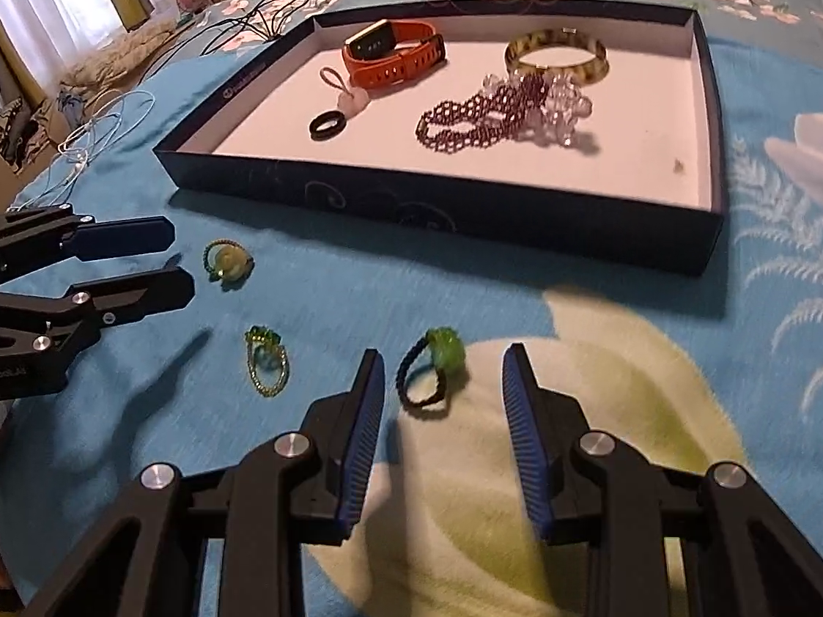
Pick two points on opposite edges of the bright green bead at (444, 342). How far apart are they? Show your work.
Physical span: about 1.4 cm
Opposite edges: (441, 327), (452, 371)
Span in pixels = sqrt((452 - 441)^2 + (371 - 327)^2) = 45 px
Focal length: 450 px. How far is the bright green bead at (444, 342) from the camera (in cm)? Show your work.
Distance from the camera = focal length * physical span / span in pixels = 450 * 1.4 / 45 = 14.0 cm
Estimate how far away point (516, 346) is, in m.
0.118
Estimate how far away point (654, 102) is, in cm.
20.8
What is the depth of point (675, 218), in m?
0.125
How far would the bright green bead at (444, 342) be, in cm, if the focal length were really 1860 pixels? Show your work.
Distance from the camera = focal length * physical span / span in pixels = 1860 * 1.4 / 45 = 57.9 cm
